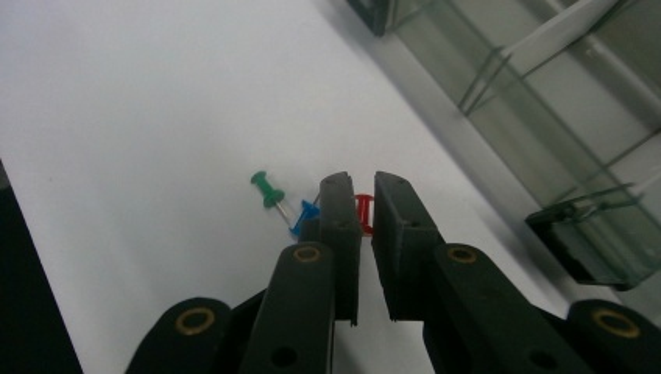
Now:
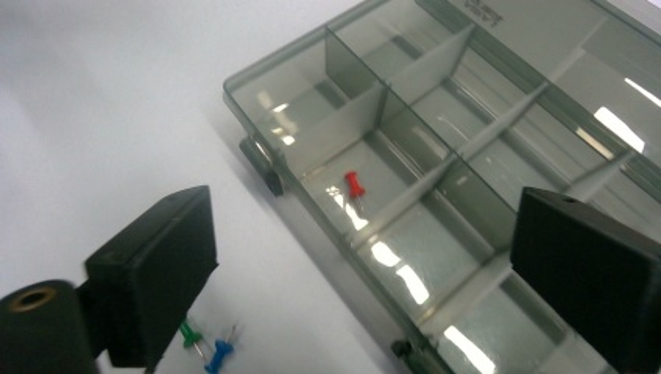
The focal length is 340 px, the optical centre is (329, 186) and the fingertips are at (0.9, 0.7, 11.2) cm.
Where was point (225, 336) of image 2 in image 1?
[312, 197]
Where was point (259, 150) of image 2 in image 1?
out of view
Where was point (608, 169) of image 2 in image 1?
out of view
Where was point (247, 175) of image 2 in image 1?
[336, 15]
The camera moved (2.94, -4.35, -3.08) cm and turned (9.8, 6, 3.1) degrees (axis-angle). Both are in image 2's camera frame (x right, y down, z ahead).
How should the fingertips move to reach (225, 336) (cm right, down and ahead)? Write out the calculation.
Match in image 1: (312, 197)
Lens distortion: small
Corrected for the turn = (312, 197) rotated by (-9.8, -6, -3.1) degrees = (277, 259)
Disparity in y = 259 - 336 = -77 px
Pixels from centre = 259 - 186 = 73 px
Depth = (focal length * move down - pixels from centre * move ahead) / disparity = (340 * (-4.35) - 73 * (-3.08)) / (-77) = (-1479 - (-224.84)) / (-77) = -1254.16 / (-77) = 16.3 cm
Right of the camera = (x - centre x) * depth / focal length = (225 - 329) * 16.3 / 340 = -5.0 cm
Down from the camera = (y - centre y) * depth / focal length = (336 - 186) * 16.3 / 340 = 7.2 cm
Offset = (right, down, depth) - fingertips = (-5.0, 7.2, 16.3) - (0.9, 0.7, 11.2) = (-5.9, 6.5, 5.1) cm
Between the fingers? no
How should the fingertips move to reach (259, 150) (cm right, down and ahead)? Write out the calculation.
Match in image 1: out of view, so can't triangulate
Depth by eye: about 15.7 cm
Right of the camera = (x - centre x) * depth / focal length = (259 - 329) * 15.7 / 340 = -3.2 cm
Down from the camera = (y - centre y) * depth / focal length = (150 - 186) * 15.7 / 340 = -1.7 cm
Offset = (right, down, depth) - fingertips = (-3.2, -1.7, 15.7) - (0.9, 0.7, 11.2) = (-4.1, -2.4, 4.5) cm
Between the fingers? no
